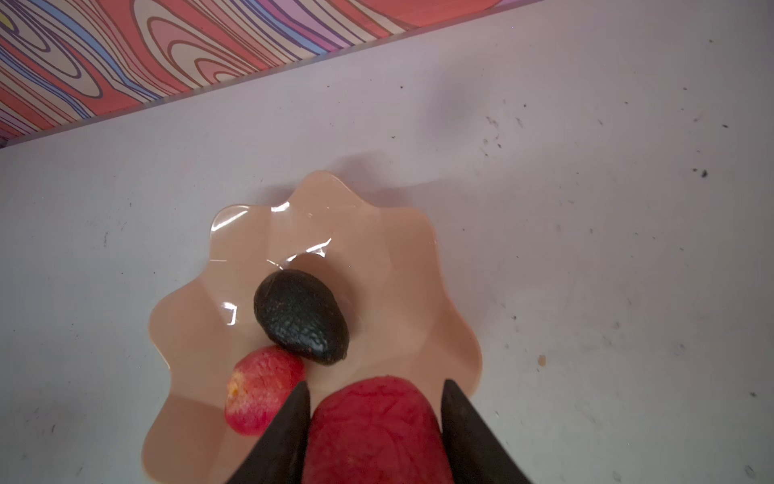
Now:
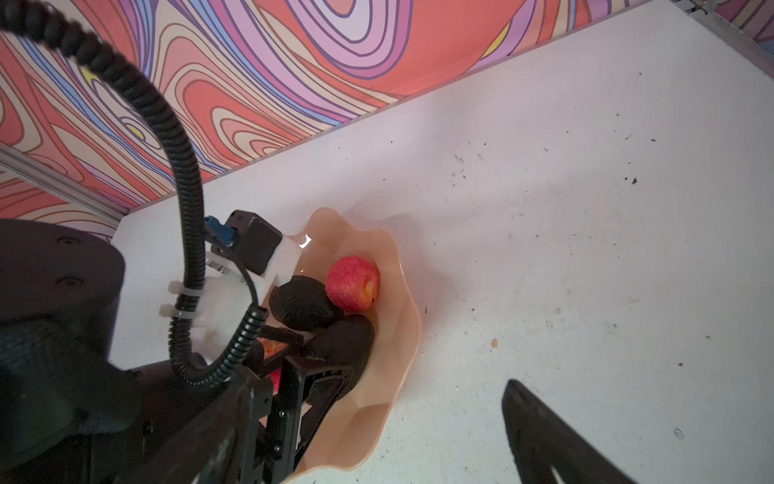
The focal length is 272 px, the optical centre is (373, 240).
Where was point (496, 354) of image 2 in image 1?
[544, 375]
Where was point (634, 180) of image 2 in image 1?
[704, 173]
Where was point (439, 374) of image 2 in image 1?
[474, 397]
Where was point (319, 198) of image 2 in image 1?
[302, 153]
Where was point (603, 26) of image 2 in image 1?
out of view
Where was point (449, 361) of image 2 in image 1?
[486, 380]
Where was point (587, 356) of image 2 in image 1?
[651, 381]
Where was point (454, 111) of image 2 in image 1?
[484, 56]
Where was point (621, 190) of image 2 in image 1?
[689, 183]
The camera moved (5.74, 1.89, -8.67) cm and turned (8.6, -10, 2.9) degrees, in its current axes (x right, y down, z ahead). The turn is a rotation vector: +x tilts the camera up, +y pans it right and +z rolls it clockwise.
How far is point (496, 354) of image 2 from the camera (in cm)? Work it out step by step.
Match in image 1: (544, 375)
Lens distortion: small
With the camera's turn undone = (544, 375) rotated by (-8.6, 10, -2.9) degrees = (653, 444)
Parallax in x = 653 - 496 = 157 px
Pixels from centre = 653 - 373 = 280 px
Depth = (focal length * move right - pixels from centre * move ahead) / parallax = (272 * 5.74 - 280 * (-8.67)) / 157 = (1561.28 - (-2427.6)) / 157 = 3988.88 / 157 = 25.4 cm
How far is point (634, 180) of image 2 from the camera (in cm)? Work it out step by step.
Match in image 1: (704, 173)
Lens distortion: small
With the camera's turn undone = (704, 173) rotated by (-8.6, 10, -2.9) degrees = (834, 181)
Parallax in x = 834 - 634 = 200 px
Pixels from centre = 834 - 373 = 461 px
Depth = (focal length * move right - pixels from centre * move ahead) / parallax = (272 * 5.74 - 461 * (-8.67)) / 200 = (1561.28 - (-3996.87)) / 200 = 5558.15 / 200 = 27.8 cm
